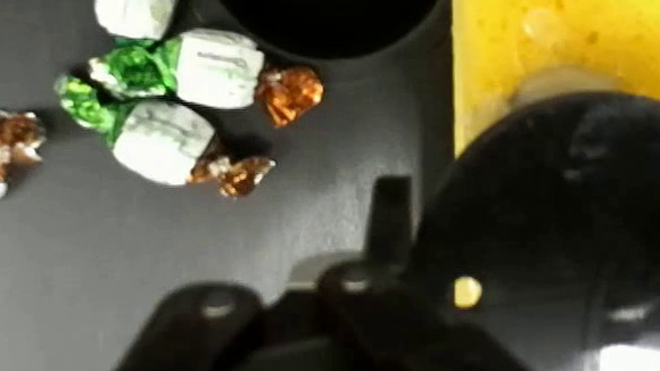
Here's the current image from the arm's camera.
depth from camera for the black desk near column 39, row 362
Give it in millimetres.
266 mm
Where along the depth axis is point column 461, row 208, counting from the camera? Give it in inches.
5.6 in
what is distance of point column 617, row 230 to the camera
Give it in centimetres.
13.9 cm
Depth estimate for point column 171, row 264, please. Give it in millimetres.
259 mm
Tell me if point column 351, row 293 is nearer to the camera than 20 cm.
yes
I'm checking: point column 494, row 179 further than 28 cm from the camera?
no
